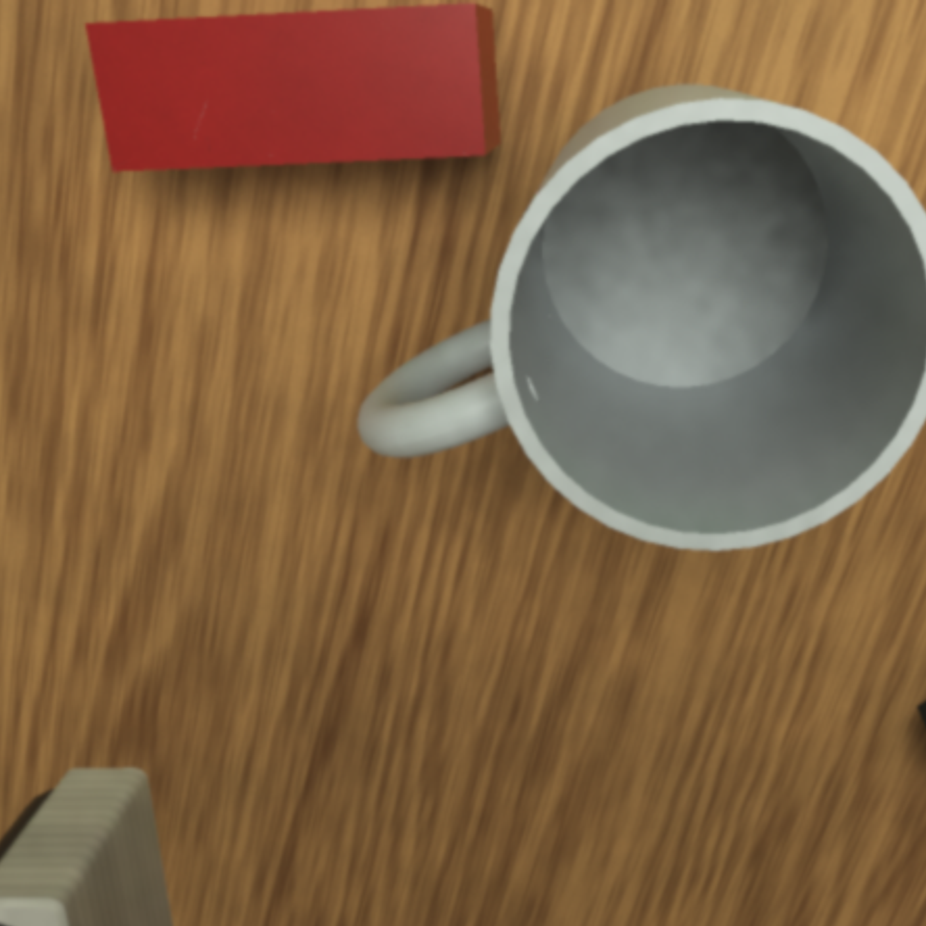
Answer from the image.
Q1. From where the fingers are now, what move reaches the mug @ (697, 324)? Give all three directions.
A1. Right by 1.7 cm, then up by 1.6 cm, then forward by 18.0 cm

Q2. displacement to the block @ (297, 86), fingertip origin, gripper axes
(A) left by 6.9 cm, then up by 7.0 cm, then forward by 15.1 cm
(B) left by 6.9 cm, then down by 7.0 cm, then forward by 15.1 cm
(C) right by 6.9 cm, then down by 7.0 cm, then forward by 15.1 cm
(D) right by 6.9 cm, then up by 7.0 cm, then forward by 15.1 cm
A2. (A) left by 6.9 cm, then up by 7.0 cm, then forward by 15.1 cm

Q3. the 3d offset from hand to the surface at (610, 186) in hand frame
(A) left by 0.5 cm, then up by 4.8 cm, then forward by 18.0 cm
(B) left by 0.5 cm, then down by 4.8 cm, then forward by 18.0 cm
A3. (A) left by 0.5 cm, then up by 4.8 cm, then forward by 18.0 cm

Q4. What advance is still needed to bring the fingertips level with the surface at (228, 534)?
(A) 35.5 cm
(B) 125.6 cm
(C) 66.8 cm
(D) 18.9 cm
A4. (D) 18.9 cm

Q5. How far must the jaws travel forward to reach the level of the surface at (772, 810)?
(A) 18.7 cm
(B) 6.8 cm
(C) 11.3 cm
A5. (A) 18.7 cm

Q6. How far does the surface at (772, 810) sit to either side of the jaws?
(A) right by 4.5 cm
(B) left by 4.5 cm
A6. (A) right by 4.5 cm

